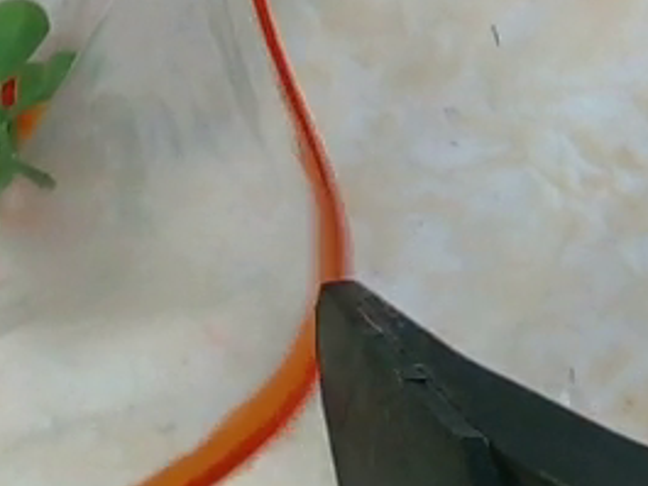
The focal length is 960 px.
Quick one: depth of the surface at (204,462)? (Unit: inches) 13.0
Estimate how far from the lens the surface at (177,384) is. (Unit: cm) 33.4
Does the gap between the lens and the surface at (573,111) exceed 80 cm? No
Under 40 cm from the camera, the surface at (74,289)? Yes
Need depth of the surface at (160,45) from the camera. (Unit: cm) 34.9
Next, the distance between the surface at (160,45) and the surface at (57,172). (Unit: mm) 61
